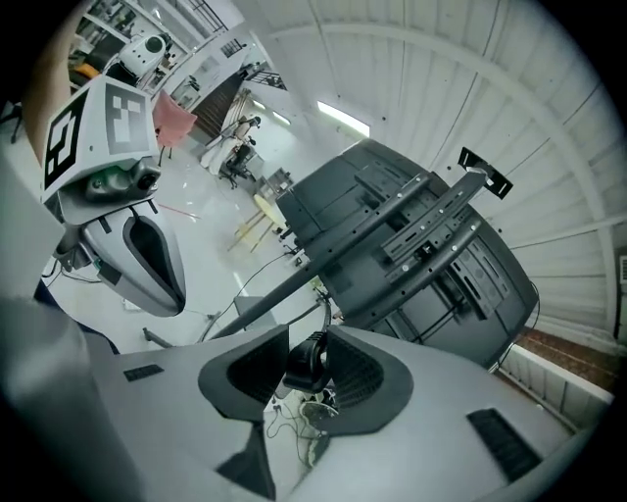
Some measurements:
From the stand at [360, 228] to pixel [236, 181] it is 447 centimetres.
The stand at [360, 228] has a depth from the camera of 42 centimetres.
Looking at pixel [236, 181] and pixel [185, 182], the one further back is pixel [236, 181].
